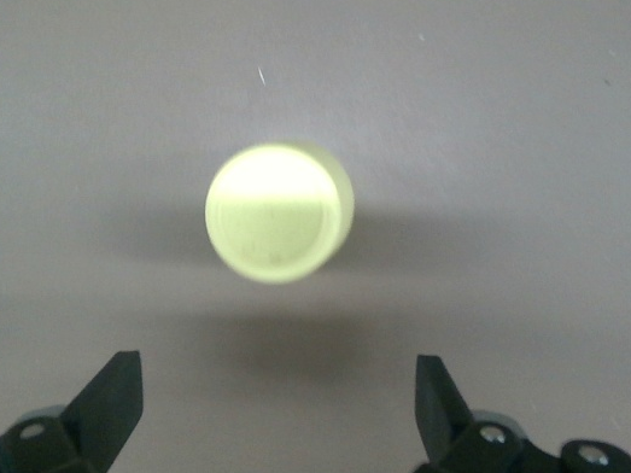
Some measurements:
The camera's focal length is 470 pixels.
How far to go forward till I'm level with the yellow cup? Roughly is fine. Spell it out.
=> Three centimetres.
Before approaching the yellow cup, how far must I move horizontally and vertically to be lined up? Roughly is fine. Spell it out.
=> Left zero centimetres; up six centimetres.
